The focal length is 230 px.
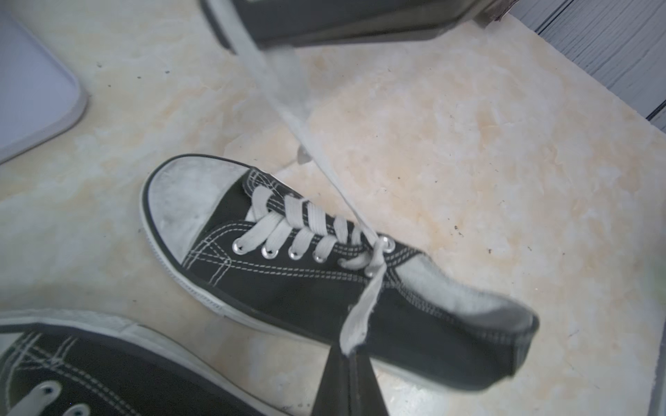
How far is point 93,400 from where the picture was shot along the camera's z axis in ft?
0.35

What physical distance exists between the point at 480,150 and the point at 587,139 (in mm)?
177

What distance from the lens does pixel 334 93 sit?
0.24 m

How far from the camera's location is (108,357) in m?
0.12

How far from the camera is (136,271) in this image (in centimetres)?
15.1

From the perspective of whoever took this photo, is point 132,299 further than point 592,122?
No

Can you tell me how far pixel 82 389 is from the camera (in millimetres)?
108

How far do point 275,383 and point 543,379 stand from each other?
20.2 centimetres

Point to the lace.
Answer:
(360, 309)

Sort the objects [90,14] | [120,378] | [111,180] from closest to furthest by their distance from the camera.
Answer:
[120,378]
[111,180]
[90,14]

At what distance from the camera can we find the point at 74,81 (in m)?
0.18

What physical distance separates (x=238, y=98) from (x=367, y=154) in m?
0.13

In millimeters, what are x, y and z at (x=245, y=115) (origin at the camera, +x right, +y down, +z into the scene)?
(-86, -88, 210)

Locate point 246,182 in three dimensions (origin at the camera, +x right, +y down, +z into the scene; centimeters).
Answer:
(-6.2, -2.3, 15.3)

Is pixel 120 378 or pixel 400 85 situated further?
pixel 400 85

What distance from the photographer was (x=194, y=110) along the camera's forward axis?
0.20 meters

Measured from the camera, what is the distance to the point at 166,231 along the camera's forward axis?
0.14 m

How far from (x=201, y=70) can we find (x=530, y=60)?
1.441 ft
